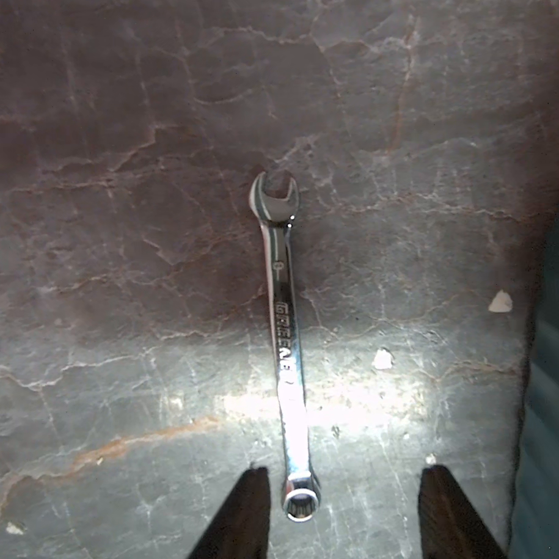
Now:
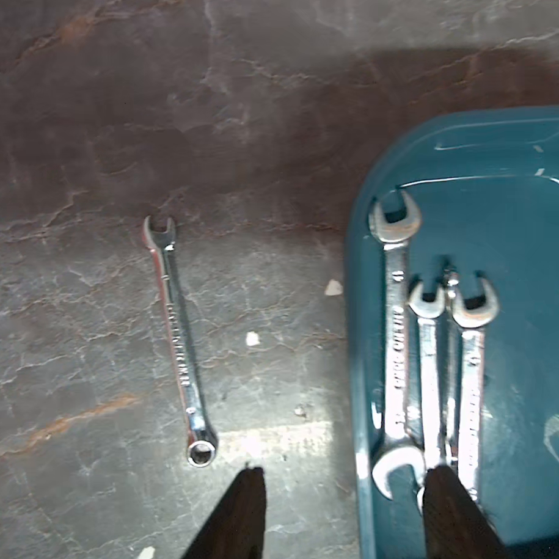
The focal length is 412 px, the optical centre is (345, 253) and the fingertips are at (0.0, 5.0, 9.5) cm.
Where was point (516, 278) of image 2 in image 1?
out of view
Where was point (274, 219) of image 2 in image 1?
[434, 196]
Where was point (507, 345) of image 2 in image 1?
out of view
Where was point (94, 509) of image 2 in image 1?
[154, 556]
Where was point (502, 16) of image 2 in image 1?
out of view
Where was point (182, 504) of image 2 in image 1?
out of view
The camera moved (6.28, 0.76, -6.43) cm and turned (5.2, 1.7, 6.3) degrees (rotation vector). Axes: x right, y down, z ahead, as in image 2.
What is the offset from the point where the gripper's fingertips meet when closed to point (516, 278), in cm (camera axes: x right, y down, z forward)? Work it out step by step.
Same point in image 1: out of view, so can't triangulate
Depth by eye ≈ 23.1 cm
Right of the camera = (x - centre x) * depth / focal length = (516 - 345) * 23.1 / 412 = 9.6 cm
Down from the camera = (y - centre y) * depth / focal length = (278 - 253) * 23.1 / 412 = 1.4 cm
From the fingertips = (right, down, depth) - fingertips = (9.6, 1.4, 23.1) - (0.0, 5.0, 9.5) = (9.6, -3.6, 13.6) cm
Between the fingers? no
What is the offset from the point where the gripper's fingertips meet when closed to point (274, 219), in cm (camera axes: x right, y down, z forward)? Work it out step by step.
Same point in image 1: (434, 196)
Lens distortion: small
With the camera's turn undone = (434, 196) rotated by (-5.2, -1.7, -6.3) degrees = (416, 225)
Disparity in x = 416 - 274 = 142 px
Pixels from centre = 416 - 345 = 71 px
Depth = (focal length * move right - pixels from centre * move ahead) / disparity = (412 * 6.28 - 71 * (-6.43)) / 142 = (2587.36 - (-456.53)) / 142 = 3043.89 / 142 = 21.4 cm
Right of the camera = (x - centre x) * depth / focal length = (274 - 345) * 21.4 / 412 = -3.7 cm
Down from the camera = (y - centre y) * depth / focal length = (219 - 253) * 21.4 / 412 = -1.8 cm
From the fingertips = (right, down, depth) - fingertips = (-3.7, -1.8, 21.4) - (0.0, 5.0, 9.5) = (-3.7, -6.8, 11.9) cm
Between the fingers? no
